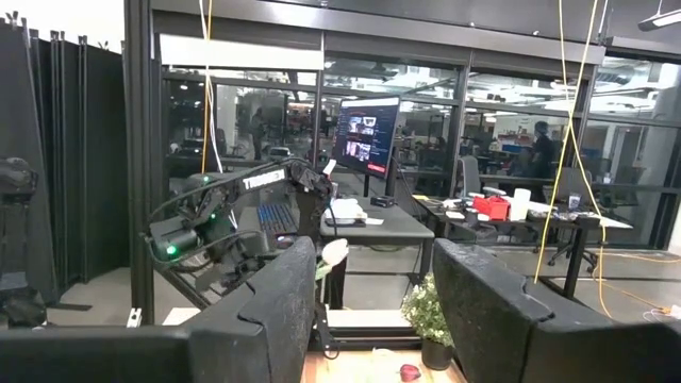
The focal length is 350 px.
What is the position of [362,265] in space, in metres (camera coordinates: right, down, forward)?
(0.152, 0.714, 3.390)

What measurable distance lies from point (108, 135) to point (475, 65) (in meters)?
3.36

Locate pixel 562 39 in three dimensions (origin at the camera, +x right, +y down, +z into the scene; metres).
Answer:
(2.193, -1.555, 3.480)

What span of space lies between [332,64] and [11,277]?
124.94 inches

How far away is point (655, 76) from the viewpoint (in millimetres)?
4041

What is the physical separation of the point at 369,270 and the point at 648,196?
3.86 metres

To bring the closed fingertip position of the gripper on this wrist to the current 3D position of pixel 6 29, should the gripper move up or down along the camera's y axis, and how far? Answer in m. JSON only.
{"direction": "up", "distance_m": 0.922}

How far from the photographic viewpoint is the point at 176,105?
3.44m

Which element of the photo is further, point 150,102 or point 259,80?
point 259,80

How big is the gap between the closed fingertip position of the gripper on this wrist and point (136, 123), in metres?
0.70

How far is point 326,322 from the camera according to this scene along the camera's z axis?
88.8 cm

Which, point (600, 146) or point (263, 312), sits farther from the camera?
point (600, 146)

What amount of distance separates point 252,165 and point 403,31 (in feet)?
6.65

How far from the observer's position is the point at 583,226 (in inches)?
103.45

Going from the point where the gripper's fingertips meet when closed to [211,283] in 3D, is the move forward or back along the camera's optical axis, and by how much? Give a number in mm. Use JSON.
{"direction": "forward", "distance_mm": 413}

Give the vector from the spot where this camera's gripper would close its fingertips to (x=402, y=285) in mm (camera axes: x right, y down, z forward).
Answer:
(487, 809, 2961)

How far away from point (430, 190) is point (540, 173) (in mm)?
1275

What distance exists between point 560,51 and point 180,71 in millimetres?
3860

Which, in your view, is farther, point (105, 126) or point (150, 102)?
point (105, 126)

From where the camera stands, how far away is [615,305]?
2.92m

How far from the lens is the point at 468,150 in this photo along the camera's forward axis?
3.72 meters

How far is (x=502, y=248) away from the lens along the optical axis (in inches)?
148.67

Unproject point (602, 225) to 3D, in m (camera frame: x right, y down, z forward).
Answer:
(1.935, 0.245, 2.586)

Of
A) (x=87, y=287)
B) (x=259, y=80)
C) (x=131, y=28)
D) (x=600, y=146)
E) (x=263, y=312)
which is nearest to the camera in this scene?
(x=263, y=312)

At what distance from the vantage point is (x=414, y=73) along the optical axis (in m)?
3.55

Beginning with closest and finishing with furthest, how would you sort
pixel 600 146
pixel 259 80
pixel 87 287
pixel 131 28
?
pixel 131 28 < pixel 87 287 < pixel 259 80 < pixel 600 146

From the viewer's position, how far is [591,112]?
402.4 cm
